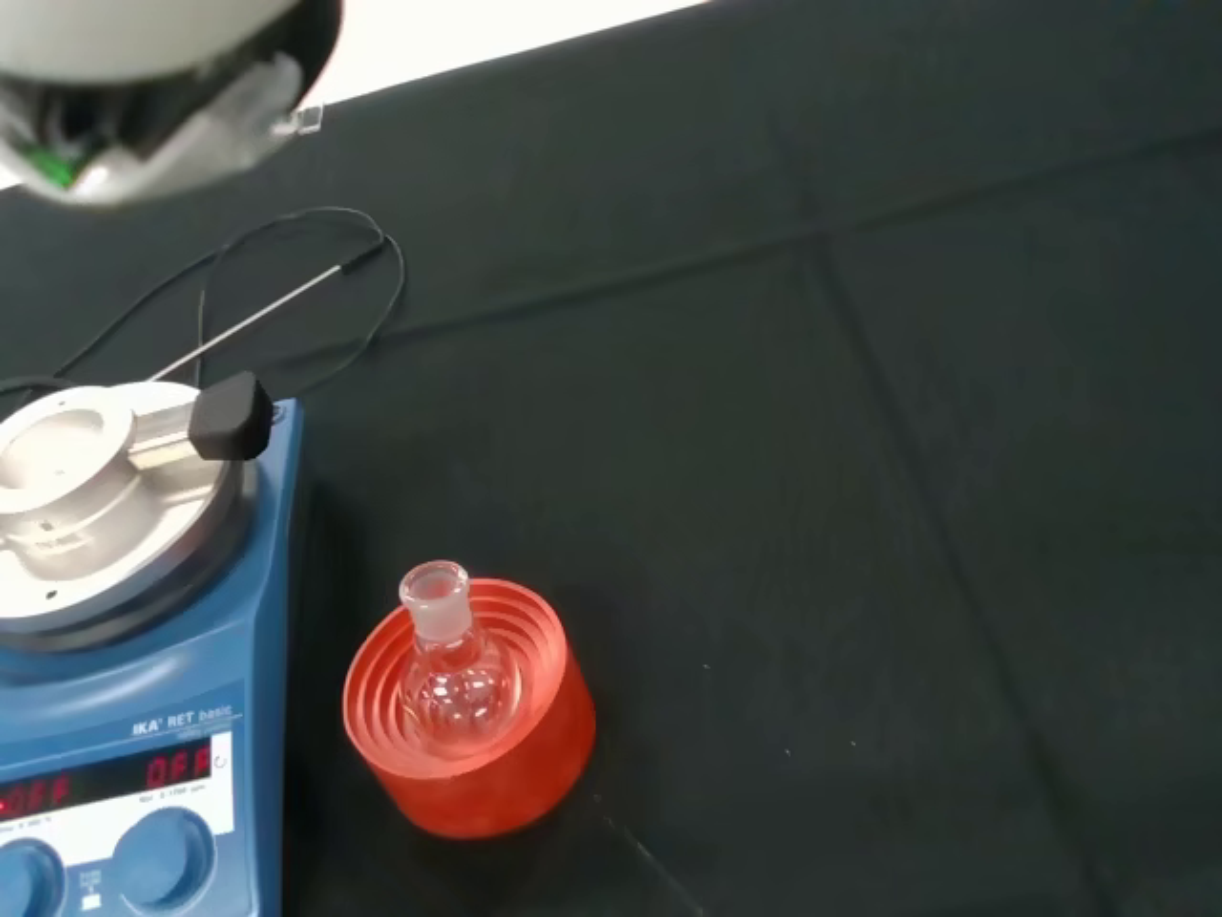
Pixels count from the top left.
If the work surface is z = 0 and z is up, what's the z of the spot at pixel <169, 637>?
It's 59 millimetres up.
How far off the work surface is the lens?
It's 423 millimetres up.
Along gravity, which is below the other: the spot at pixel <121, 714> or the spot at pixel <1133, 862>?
It's the spot at pixel <1133, 862>.
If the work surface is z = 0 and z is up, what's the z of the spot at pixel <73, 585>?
Its height is 91 millimetres.
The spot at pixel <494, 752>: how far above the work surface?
Its height is 45 millimetres.
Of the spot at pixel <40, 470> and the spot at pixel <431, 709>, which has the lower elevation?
It's the spot at pixel <431, 709>.
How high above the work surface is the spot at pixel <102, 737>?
It's 53 millimetres up.
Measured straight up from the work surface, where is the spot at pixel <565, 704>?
It's 36 millimetres up.
